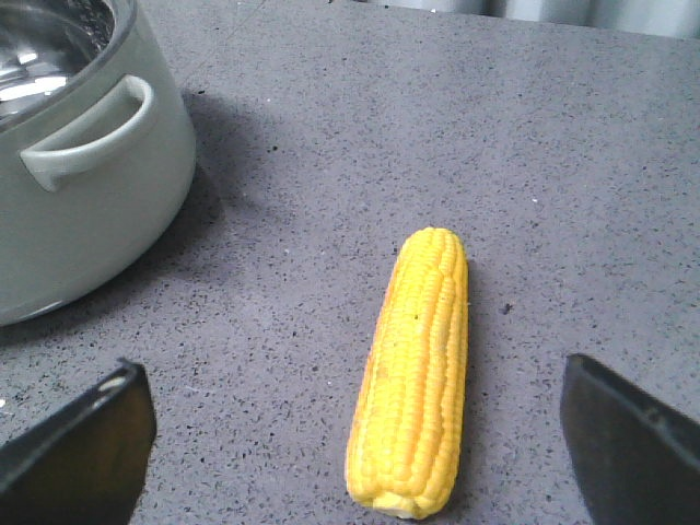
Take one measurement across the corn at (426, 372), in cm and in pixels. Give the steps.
Physical size ≈ 4.8 cm
Edges: (366, 365), (466, 378)
Size in pixels = sqrt((466 - 366)^2 + (378 - 365)^2) = 101 px
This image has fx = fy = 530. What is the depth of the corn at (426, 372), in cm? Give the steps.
Depth = focal length * physical size / size in pixels = 530 * 4.8 / 101 = 25.2 cm
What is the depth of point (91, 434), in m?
0.080
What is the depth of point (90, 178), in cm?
28.0
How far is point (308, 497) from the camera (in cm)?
26.0
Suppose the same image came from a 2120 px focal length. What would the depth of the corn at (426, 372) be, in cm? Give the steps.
Depth = focal length * physical size / size in pixels = 2120 * 4.8 / 101 = 100.8 cm
